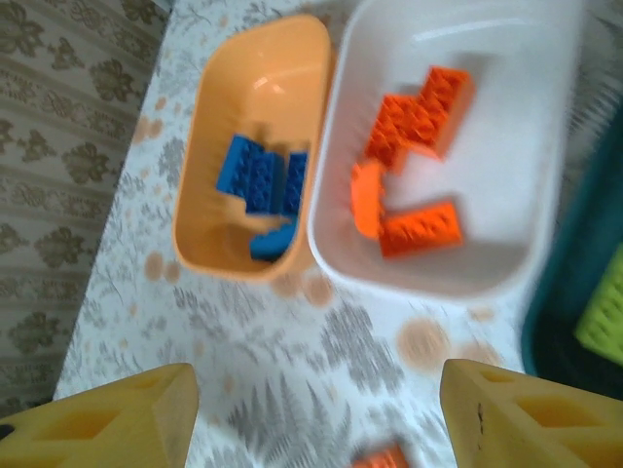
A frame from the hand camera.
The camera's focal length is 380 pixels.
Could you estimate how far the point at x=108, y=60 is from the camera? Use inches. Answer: 23.8 in
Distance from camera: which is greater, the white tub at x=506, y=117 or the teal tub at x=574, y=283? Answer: the white tub
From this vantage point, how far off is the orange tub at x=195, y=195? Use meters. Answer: 0.402 m
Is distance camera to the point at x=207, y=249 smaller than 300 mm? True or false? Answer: false
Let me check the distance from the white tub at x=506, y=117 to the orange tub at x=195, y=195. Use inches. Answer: 11.8 in
